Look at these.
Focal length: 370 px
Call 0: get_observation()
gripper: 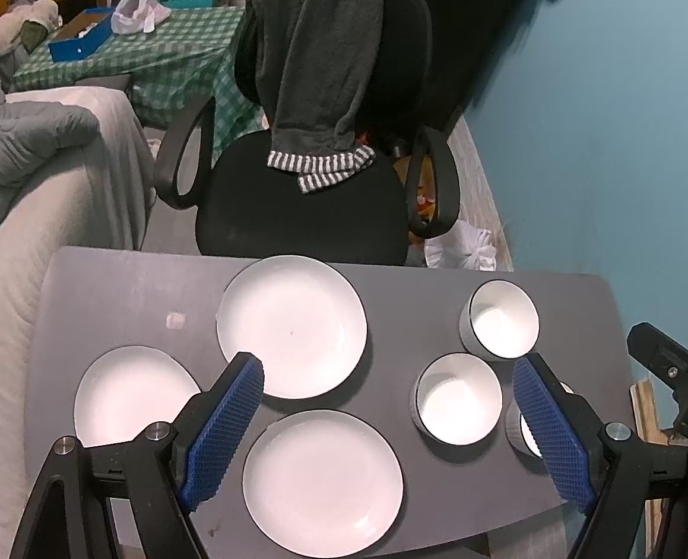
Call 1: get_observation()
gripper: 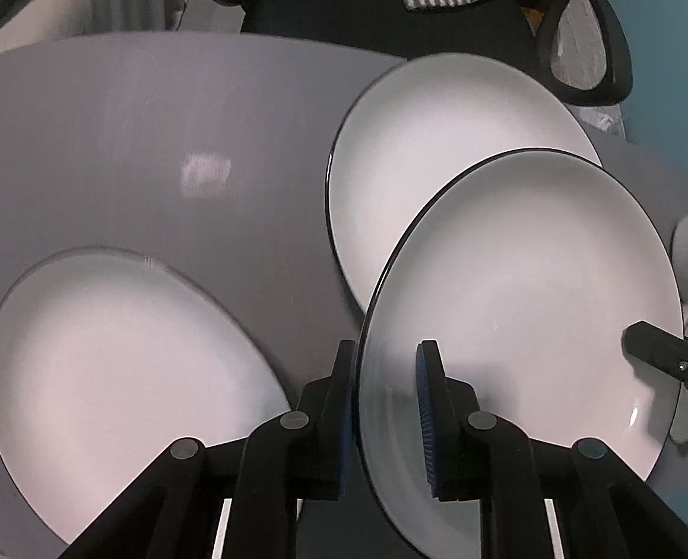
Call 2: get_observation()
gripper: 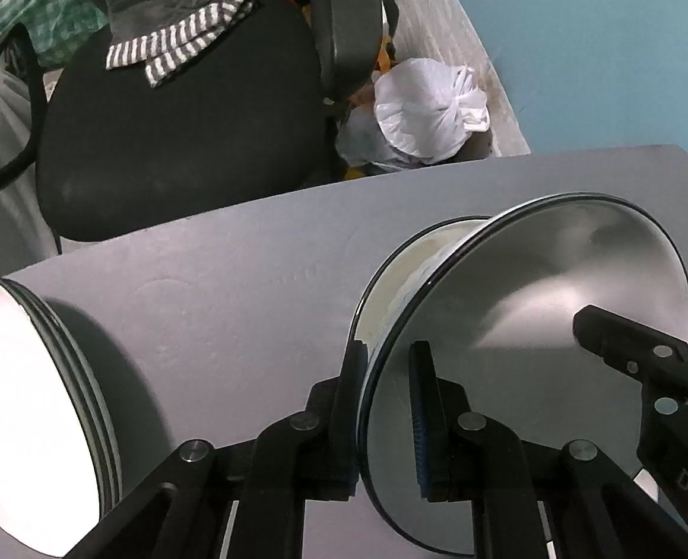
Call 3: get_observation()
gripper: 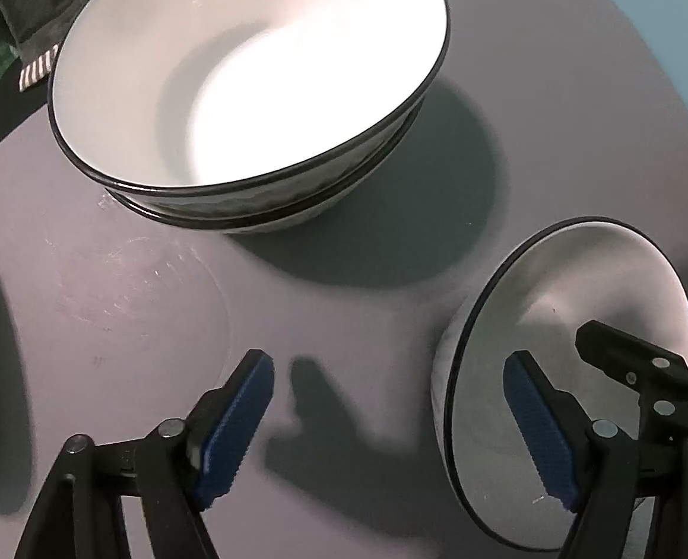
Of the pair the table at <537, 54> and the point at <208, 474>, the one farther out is the table at <537, 54>.
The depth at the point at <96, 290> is 134 millimetres.
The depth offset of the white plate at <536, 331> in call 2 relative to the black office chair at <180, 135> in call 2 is -298 millimetres.
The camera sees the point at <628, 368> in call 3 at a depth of 87 millimetres.
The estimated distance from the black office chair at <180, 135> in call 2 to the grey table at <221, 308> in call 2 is 346 millimetres.
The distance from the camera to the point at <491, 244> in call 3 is 147 millimetres.
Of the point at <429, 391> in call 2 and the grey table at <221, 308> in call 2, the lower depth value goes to the point at <429, 391> in call 2.
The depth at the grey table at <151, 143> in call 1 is 165 millimetres.
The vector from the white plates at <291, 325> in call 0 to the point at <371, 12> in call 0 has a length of 661 millimetres.
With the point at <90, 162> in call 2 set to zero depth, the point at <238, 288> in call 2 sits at -219 millimetres.
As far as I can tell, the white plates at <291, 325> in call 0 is 446 millimetres from the camera.
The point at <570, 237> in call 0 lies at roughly 700 millimetres from the camera.
